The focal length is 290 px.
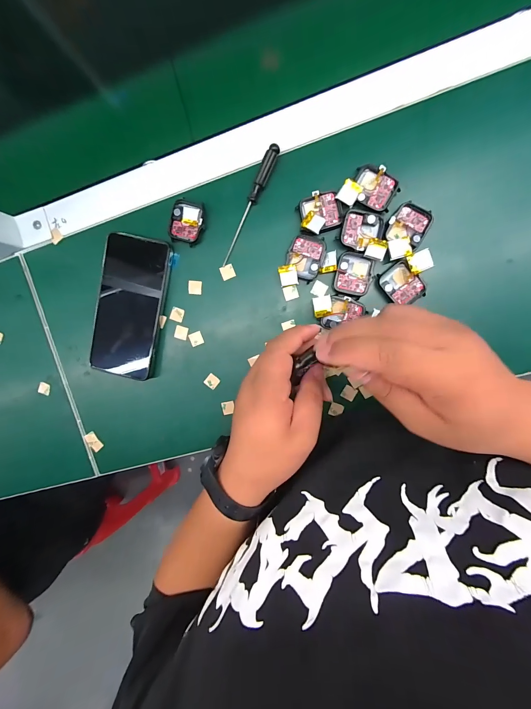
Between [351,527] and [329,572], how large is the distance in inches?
1.45

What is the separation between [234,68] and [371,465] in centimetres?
43.3

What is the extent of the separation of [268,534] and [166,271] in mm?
288

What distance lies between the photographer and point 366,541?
20.5cm

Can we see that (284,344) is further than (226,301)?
No

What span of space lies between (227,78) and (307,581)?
0.474 meters

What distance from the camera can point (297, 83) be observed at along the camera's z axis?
1.034 feet

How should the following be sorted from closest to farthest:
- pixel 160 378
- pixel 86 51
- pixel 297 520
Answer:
pixel 297 520
pixel 160 378
pixel 86 51

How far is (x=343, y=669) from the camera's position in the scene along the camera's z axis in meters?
0.149

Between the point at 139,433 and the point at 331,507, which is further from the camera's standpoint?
the point at 139,433

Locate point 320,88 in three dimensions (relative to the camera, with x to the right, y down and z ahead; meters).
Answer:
(0.061, -0.296, 0.317)

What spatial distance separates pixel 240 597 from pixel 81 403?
30.1 cm

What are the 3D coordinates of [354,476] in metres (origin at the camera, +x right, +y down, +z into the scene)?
(0.081, 0.111, 0.259)

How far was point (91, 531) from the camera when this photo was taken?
69.1cm

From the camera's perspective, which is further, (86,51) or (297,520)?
(86,51)

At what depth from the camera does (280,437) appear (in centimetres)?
22.0

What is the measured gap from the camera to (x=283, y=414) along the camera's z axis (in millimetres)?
218

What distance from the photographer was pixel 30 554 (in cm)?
57.2

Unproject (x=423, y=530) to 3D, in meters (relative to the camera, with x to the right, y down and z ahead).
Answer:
(0.113, 0.125, 0.203)

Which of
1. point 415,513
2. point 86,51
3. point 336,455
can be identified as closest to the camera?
point 415,513

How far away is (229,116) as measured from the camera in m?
0.327

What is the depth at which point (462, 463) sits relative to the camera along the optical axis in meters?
0.243

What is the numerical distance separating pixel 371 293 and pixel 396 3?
282 mm
